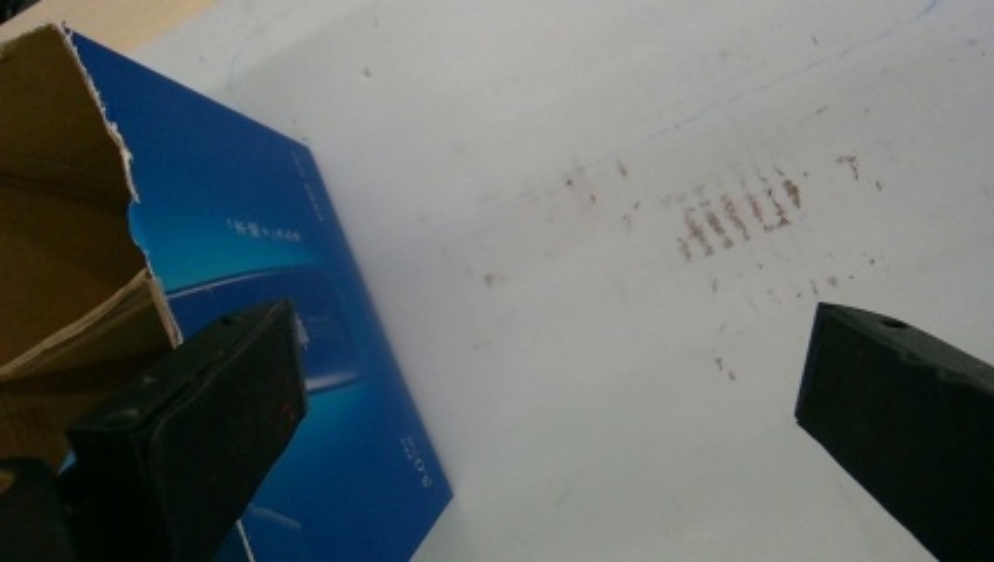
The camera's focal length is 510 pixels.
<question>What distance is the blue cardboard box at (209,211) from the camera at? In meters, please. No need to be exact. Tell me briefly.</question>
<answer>Roughly 0.21 meters.</answer>
